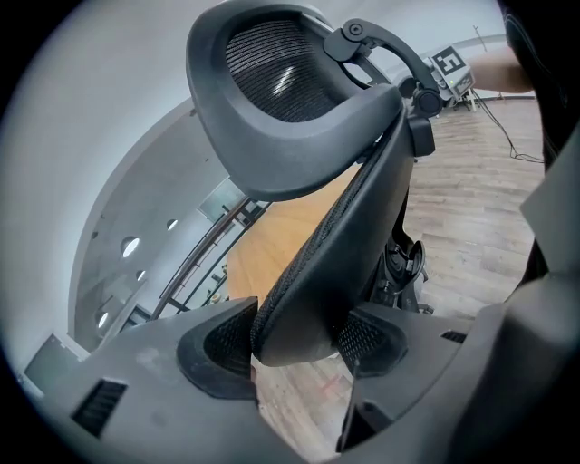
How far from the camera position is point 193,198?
5.167 m

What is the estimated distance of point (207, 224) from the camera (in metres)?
6.010

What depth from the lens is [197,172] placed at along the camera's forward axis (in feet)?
14.524

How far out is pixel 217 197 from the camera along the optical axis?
6590 millimetres

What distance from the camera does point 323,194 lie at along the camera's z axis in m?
0.781

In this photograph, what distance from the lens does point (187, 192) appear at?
458.4 centimetres

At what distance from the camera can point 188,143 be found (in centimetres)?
309.7
